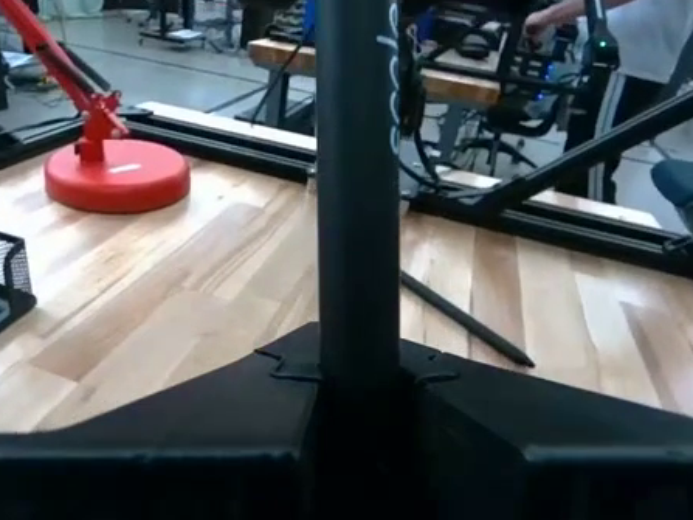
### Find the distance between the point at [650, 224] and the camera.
64.7 cm

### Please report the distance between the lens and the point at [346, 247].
7.3 cm

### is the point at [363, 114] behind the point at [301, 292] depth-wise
no

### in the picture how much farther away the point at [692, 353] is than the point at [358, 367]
35.1 cm

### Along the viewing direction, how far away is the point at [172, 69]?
412.8 cm

